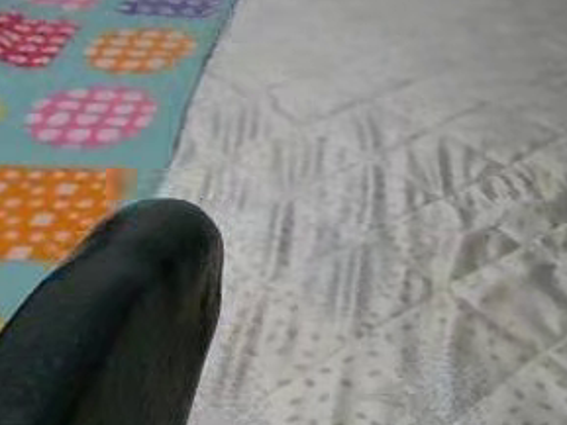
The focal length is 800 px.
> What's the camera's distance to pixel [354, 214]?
27.1 in.
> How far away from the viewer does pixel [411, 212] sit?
27.1 in.
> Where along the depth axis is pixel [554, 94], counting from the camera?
34.0 in.
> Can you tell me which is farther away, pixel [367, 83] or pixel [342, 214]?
Pixel [367, 83].
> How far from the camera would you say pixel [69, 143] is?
31.6 in.
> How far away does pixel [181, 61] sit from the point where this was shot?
37.3 in.
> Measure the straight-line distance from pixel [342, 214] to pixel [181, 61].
13.9 in.
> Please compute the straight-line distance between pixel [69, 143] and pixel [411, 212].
13.2 in.
